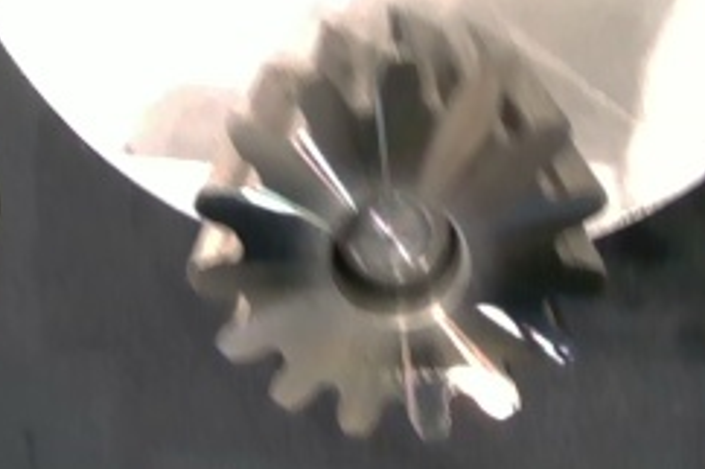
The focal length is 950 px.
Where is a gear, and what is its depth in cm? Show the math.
Position in the image: (403, 202)
Edges: (332, 390), (491, 43)
Apparent size = √((491 - 332)² + (390 - 43)²) = 382 px
Real size ≈ 4.5 cm
Depth = focal length × real size / apparent size = 950 × 4.5 / 382 = 11.2 cm
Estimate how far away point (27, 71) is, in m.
0.148
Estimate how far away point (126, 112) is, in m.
0.148
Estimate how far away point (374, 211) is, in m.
0.105
